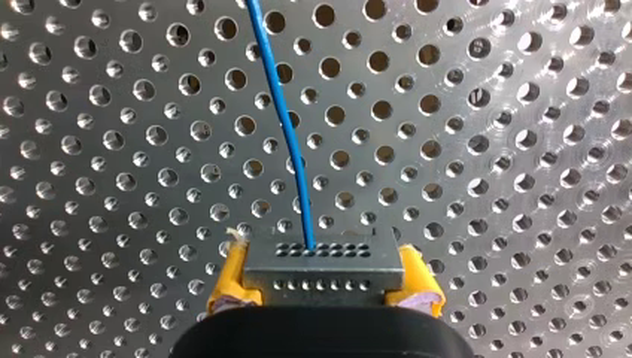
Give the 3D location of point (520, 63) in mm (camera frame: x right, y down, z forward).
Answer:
(82, -52, 183)

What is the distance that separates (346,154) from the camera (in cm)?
20.7

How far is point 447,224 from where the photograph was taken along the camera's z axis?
0.211 m

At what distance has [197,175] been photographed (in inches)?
8.15

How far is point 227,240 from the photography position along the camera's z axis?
0.721 feet

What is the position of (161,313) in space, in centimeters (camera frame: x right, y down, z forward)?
(-8.2, 6.4, 23.7)

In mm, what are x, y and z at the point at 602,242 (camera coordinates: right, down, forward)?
(134, 24, 211)

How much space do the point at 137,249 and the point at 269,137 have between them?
3.51 inches

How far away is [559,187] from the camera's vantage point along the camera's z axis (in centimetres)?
20.2

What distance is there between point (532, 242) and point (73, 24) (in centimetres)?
22.3

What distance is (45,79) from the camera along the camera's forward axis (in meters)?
0.194

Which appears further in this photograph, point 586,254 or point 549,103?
point 586,254

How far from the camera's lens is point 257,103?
7.65 inches

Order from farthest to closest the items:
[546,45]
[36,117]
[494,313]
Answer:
[494,313]
[36,117]
[546,45]

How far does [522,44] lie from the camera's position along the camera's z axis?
0.182 metres

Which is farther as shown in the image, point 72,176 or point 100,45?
point 72,176

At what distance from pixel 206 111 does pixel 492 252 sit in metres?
0.148

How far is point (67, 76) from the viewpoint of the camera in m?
0.194

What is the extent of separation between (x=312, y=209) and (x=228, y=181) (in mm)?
41

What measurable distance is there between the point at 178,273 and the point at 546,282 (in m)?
0.183

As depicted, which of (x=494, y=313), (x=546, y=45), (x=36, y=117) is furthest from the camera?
(x=494, y=313)

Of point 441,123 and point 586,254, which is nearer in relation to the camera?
point 441,123

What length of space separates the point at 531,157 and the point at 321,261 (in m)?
0.127
